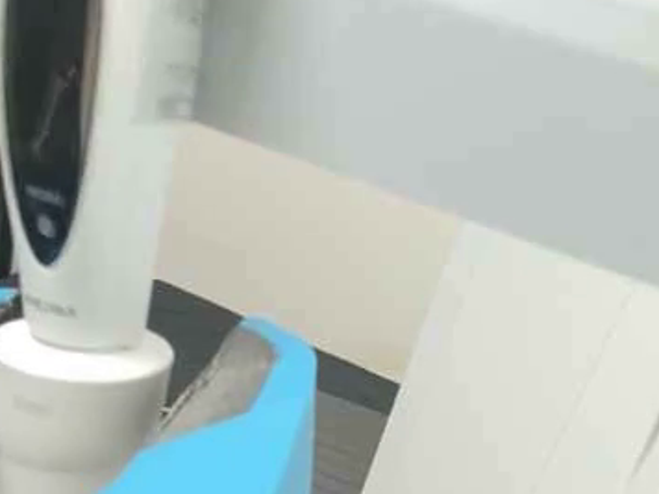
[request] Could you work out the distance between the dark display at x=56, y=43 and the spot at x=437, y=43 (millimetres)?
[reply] 70
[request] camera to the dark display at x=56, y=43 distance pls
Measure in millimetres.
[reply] 129
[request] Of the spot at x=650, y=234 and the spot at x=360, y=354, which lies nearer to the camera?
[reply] spot at x=650, y=234
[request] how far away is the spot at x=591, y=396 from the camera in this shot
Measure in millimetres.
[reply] 293
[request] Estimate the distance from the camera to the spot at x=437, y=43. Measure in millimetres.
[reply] 158
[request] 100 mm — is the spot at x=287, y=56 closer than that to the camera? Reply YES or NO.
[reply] NO
